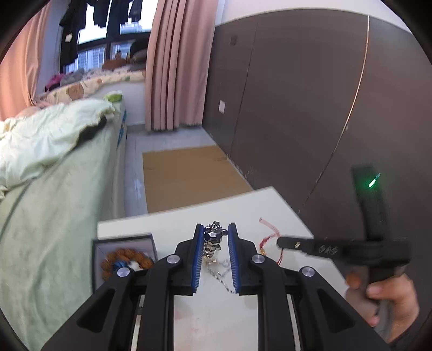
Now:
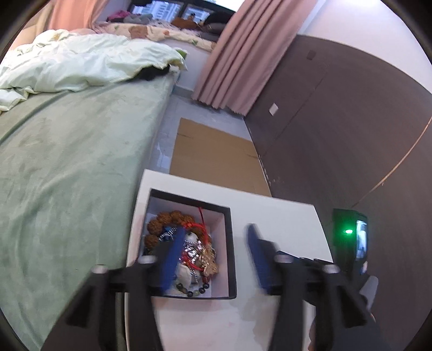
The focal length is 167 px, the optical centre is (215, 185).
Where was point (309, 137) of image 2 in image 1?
[261, 118]
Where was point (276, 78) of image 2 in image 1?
[213, 76]
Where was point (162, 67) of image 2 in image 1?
[97, 123]
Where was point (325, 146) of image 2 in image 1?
[278, 119]
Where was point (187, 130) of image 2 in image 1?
[151, 163]
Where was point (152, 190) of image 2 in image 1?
[93, 241]
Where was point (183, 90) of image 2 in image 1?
[136, 126]
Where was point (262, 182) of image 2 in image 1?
[238, 179]
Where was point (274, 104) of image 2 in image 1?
[221, 102]
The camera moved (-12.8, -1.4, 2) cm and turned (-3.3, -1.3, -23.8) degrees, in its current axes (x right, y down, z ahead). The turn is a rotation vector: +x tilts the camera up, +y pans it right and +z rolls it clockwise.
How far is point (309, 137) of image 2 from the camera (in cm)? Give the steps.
In image 1: (261, 118)
Lens distortion: too large to triangulate
Depth ≈ 86.6 cm
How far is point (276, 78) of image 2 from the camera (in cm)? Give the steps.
In image 1: (213, 76)
Lens distortion: too large to triangulate
Depth ≈ 125.0 cm
